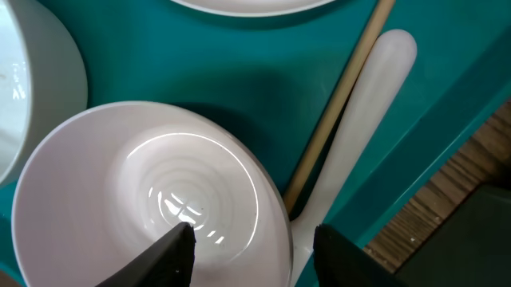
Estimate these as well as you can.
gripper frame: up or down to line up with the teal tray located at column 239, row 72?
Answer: up
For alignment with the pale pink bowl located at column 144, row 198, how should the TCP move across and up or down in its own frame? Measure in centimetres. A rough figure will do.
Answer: left: 6, then down: 2
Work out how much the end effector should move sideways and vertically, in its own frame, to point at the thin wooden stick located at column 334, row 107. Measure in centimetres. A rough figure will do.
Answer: right: 4, then up: 3
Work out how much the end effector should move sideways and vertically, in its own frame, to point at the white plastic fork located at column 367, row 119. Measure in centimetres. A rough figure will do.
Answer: right: 6, then up: 3
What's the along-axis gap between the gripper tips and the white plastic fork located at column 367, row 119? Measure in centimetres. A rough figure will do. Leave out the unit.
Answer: 5
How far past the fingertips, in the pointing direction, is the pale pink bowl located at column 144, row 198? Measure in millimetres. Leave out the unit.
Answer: 50
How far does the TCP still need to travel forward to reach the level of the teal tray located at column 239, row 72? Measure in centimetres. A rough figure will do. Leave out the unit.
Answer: 7
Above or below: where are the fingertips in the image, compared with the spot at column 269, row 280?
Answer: above
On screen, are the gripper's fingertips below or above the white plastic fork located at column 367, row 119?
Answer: below
